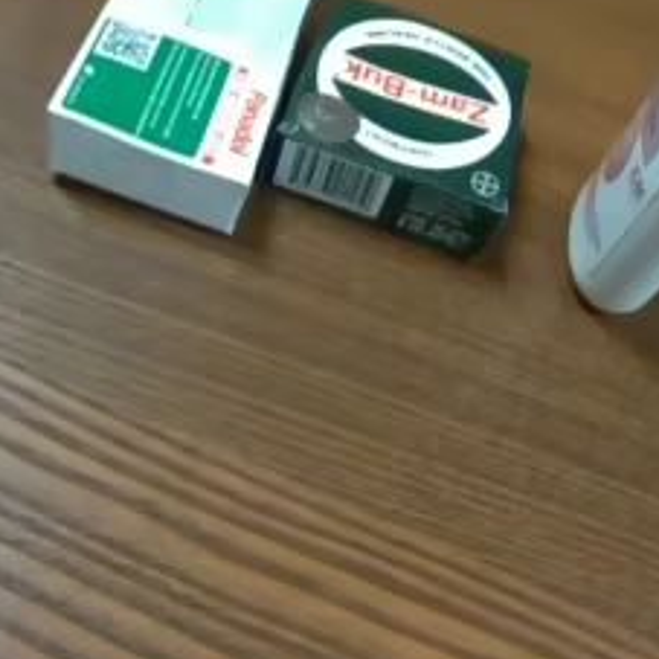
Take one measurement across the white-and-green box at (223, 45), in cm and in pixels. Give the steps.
Real span ~ 4.9 cm
Opposite edges: (109, 5), (290, 69)
Span in pixels = sqrt((290 - 109)**2 + (69 - 5)**2) = 192 px
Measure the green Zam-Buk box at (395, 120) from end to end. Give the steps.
Real span ~ 6.2 cm
Opposite edges: (300, 84), (514, 166)
Span in pixels = sqrt((514 - 300)**2 + (166 - 84)**2) = 229 px
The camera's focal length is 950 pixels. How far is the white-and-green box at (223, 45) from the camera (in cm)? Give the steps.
Depth = focal length * real span / span in pixels = 950 * 4.9 / 192 = 24.2 cm
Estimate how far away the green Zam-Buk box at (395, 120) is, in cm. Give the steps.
Depth = focal length * real span / span in pixels = 950 * 6.2 / 229 = 25.7 cm
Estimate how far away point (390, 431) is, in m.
0.234
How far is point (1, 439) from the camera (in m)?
0.205
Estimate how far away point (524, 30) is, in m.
0.333
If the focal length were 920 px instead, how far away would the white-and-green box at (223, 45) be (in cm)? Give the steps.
Depth = focal length * real span / span in pixels = 920 * 4.9 / 192 = 23.5 cm
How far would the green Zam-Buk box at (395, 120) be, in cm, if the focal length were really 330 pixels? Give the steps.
Depth = focal length * real span / span in pixels = 330 * 6.2 / 229 = 8.9 cm
